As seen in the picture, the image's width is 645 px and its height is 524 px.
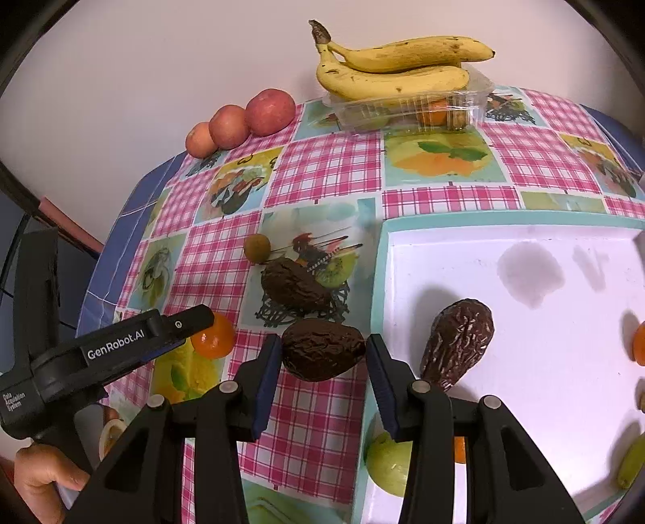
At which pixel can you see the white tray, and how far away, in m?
(381, 258), 0.151 m

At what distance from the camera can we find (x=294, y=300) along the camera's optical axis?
17.4 centimetres

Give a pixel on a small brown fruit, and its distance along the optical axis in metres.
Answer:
[257, 245], 0.208 metres

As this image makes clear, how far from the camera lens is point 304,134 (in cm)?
29.7

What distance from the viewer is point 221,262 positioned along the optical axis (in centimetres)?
24.4

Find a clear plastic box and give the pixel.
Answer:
(407,109)

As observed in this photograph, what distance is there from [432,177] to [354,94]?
113 mm

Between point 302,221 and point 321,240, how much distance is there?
0.100 feet

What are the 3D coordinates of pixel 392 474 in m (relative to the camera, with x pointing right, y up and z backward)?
(0.035, -0.097, -0.089)

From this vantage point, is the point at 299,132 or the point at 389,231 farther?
the point at 299,132

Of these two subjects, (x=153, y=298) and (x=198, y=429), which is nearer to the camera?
(x=198, y=429)

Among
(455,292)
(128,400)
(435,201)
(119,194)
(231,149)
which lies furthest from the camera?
(119,194)

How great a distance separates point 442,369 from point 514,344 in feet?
0.193

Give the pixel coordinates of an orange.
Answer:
(639, 345)

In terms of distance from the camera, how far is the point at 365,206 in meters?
0.203

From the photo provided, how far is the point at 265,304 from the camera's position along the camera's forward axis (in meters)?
0.203

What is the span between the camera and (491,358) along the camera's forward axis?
122 mm

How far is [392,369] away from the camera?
85 millimetres

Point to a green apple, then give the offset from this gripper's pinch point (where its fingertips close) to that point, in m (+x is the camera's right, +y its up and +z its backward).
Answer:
(387, 464), offset (0.031, -0.054, 0.037)

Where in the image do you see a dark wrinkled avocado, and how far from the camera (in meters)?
(323, 349), 0.111 meters

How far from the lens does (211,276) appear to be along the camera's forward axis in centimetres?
24.2

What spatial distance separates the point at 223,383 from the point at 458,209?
0.626 ft

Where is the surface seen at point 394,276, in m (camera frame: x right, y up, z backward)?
(0.051, 0.000, -0.168)
